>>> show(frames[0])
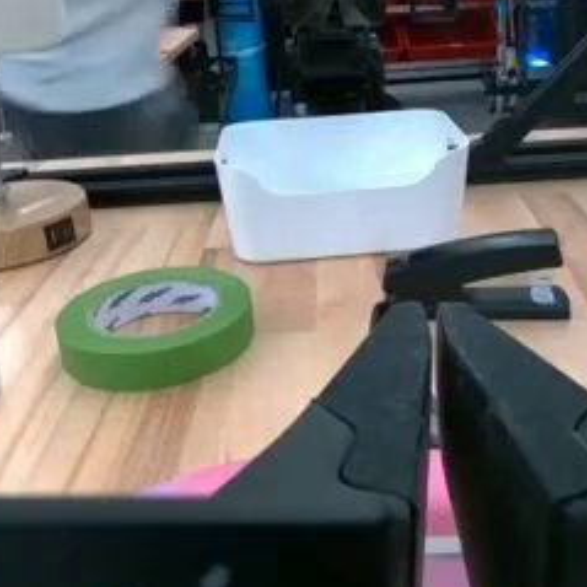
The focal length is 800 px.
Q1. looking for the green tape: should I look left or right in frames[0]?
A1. left

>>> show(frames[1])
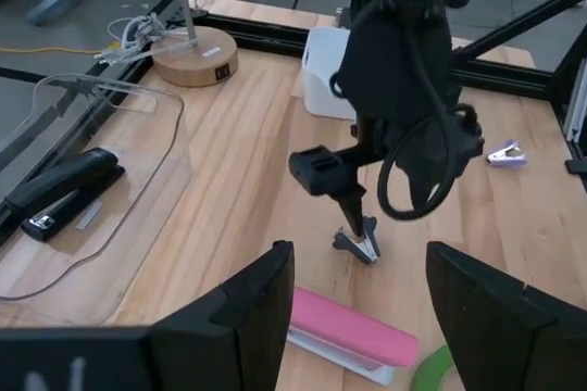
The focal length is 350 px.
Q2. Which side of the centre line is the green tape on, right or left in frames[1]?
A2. right

